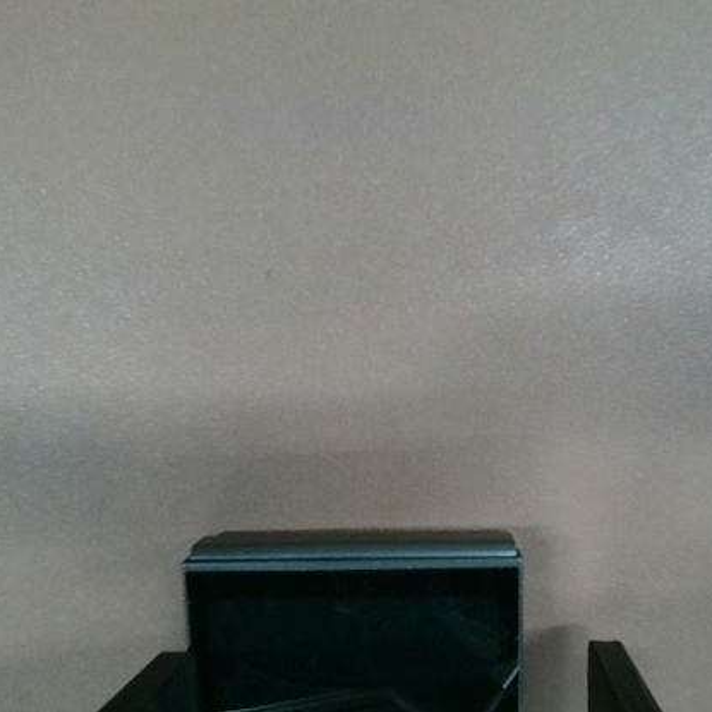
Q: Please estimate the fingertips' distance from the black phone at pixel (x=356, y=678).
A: 27 mm.
